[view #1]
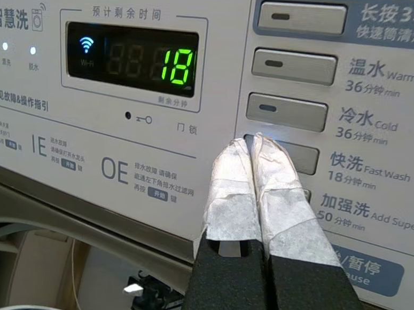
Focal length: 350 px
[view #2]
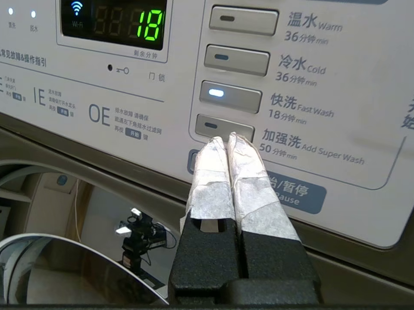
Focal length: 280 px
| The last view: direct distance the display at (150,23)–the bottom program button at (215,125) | 6.7 centimeters |
